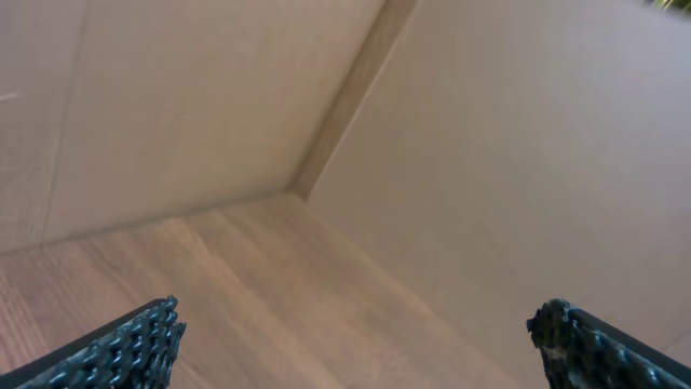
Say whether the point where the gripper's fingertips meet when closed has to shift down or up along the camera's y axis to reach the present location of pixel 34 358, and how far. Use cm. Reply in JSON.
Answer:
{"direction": "down", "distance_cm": 15.7}

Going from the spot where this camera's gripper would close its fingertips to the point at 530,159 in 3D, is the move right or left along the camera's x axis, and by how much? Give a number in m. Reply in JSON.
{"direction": "right", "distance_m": 0.386}

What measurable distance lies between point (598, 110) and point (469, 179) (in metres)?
0.27

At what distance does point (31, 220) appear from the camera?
0.50m

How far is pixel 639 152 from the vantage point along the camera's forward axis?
64.0 cm

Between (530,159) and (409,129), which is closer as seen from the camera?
(530,159)

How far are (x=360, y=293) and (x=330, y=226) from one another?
0.24m

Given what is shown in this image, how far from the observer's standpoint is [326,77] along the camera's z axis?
867 millimetres

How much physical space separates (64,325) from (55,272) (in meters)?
0.10

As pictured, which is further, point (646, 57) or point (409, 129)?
point (409, 129)

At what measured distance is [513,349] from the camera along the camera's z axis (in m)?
0.79

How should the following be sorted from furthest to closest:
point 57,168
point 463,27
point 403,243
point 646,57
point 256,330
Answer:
point 403,243, point 463,27, point 646,57, point 256,330, point 57,168

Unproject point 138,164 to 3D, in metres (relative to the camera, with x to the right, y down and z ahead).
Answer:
(-0.347, -0.052, 0.581)

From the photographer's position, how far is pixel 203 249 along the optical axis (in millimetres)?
675

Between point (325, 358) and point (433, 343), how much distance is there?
0.927ft

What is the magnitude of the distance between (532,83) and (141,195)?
2.582ft

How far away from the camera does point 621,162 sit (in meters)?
0.66

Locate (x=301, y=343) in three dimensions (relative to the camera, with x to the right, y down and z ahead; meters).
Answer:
(-0.077, 0.253, 0.603)

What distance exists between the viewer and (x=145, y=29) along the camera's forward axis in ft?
1.52

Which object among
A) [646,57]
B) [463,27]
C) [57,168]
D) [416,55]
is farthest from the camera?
[416,55]

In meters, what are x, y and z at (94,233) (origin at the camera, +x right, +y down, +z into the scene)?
(-0.425, 0.064, 0.586)

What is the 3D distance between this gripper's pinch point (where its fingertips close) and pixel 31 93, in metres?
0.51

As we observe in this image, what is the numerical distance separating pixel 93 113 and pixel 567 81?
81.5cm

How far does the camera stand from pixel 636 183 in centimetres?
64.7

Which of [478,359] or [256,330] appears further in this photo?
[478,359]

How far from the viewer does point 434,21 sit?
0.79 metres

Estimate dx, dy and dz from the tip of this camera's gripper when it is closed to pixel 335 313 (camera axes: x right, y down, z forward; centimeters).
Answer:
(-2.2, 20.0, 60.1)
